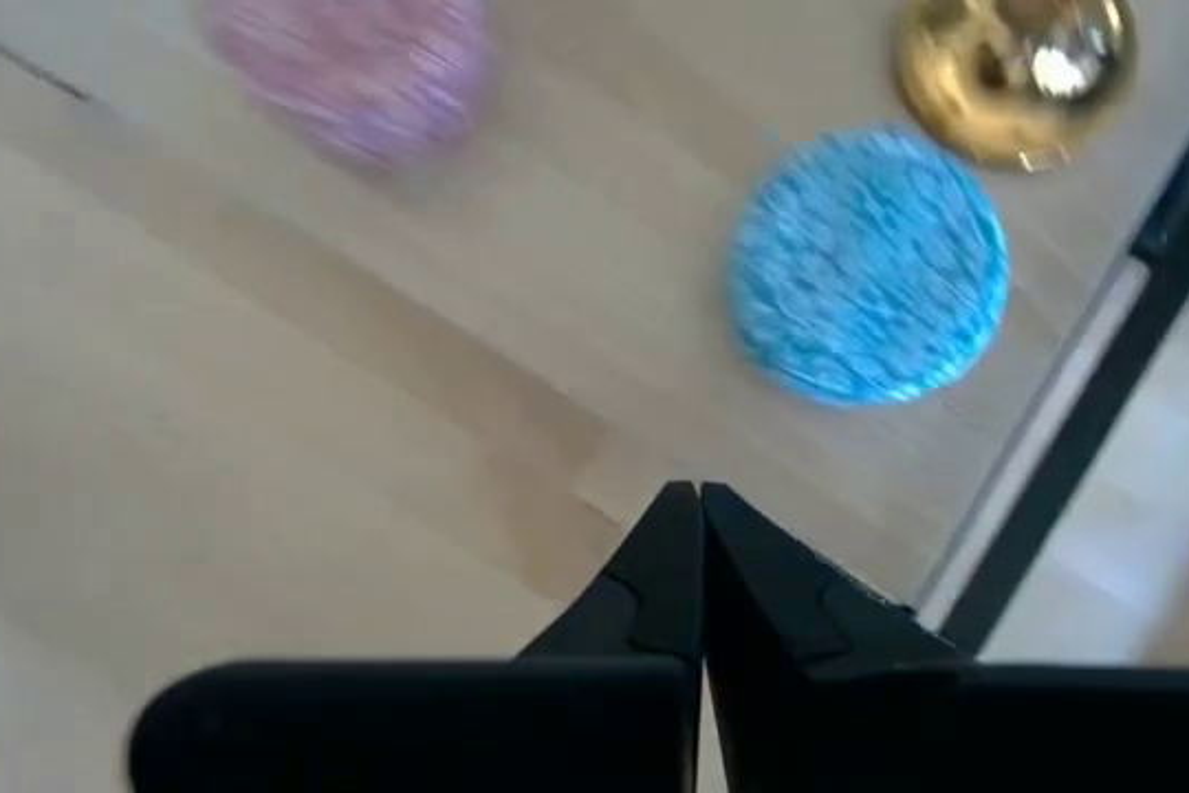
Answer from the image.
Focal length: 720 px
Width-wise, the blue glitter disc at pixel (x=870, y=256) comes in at 0.063 m.
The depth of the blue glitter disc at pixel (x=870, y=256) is 0.162 m.
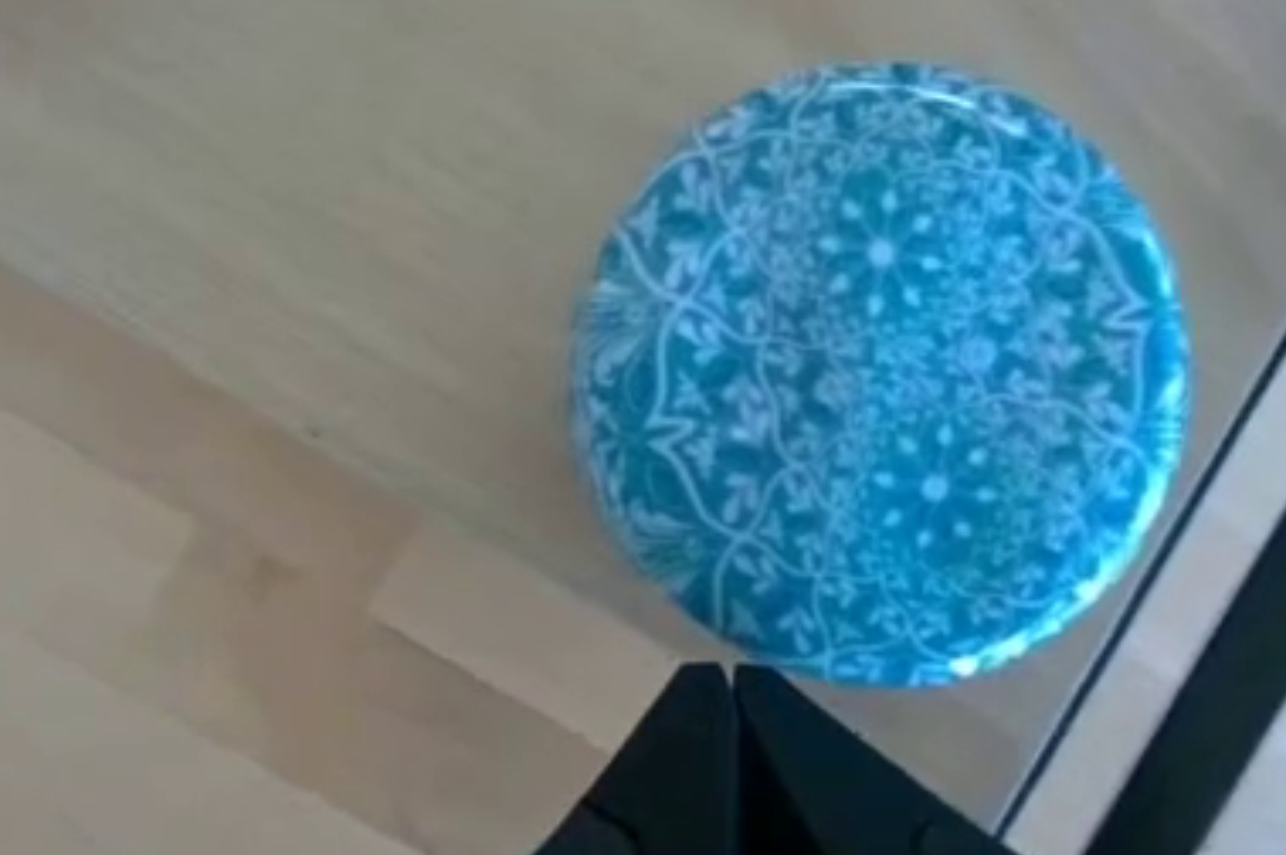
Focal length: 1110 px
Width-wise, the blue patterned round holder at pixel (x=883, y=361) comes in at 0.061 m.
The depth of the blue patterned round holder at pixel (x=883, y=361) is 0.107 m.
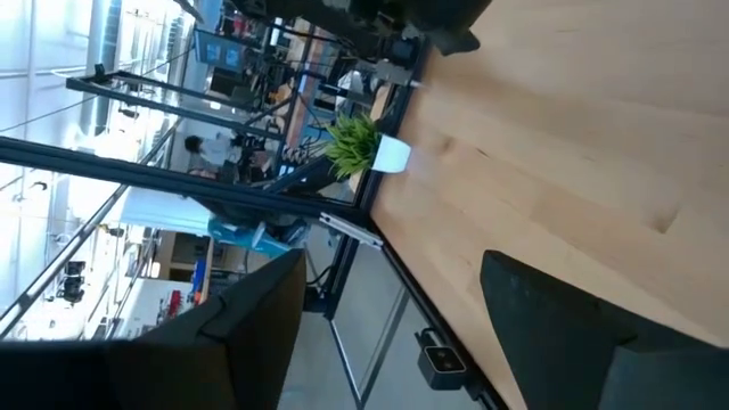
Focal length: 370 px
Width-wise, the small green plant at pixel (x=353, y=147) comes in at 0.104 m.
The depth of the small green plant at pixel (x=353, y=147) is 0.666 m.
